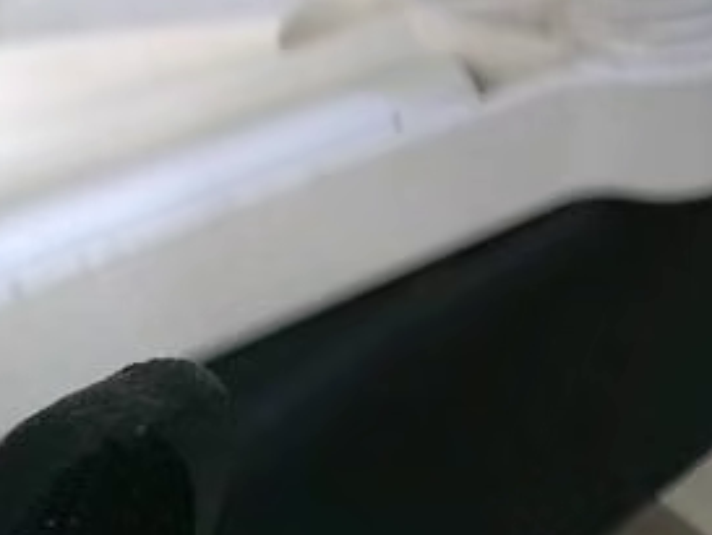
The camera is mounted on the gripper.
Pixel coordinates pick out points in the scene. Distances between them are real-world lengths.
The distance from point (452,100) to point (116,411) is 6.7 inches.
Measured from the camera, point (447,108) is 9.4 inches away.
Between point (277,324) and point (116,411), the greater distance from the camera belongs to point (277,324).
The straight-line distance between point (431,277) and point (447,108) is 1.6 inches.
